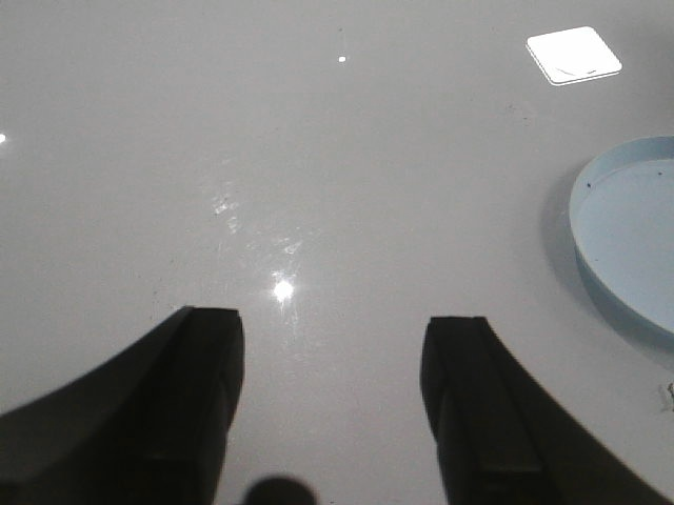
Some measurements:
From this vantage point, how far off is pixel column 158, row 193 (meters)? 0.454 meters
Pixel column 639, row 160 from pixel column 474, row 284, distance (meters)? 0.186 meters
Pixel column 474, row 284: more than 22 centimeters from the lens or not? Yes
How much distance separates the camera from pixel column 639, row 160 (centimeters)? 42.9 centimeters
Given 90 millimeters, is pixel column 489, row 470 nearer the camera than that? Yes
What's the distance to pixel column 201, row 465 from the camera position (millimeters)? 78 millimeters
